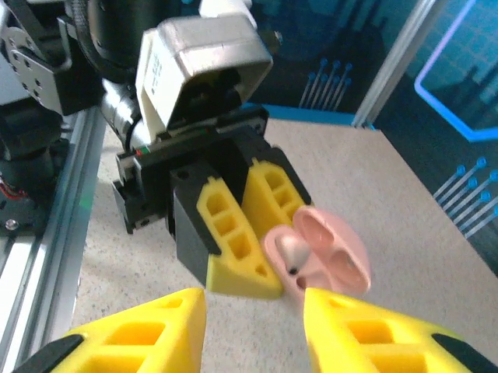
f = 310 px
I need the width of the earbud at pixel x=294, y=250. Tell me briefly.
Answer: Around 1.4 centimeters, I'd say.
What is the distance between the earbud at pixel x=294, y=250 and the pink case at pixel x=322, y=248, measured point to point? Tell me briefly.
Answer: 1.4 centimeters
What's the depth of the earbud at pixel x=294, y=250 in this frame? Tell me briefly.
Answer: About 14.1 centimeters from the camera.
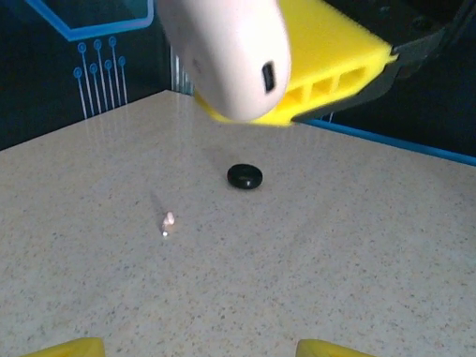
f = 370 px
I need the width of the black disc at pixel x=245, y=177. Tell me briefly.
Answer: Around 4.7 centimeters, I'd say.
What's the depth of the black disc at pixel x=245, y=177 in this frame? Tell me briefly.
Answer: About 49.0 centimeters from the camera.
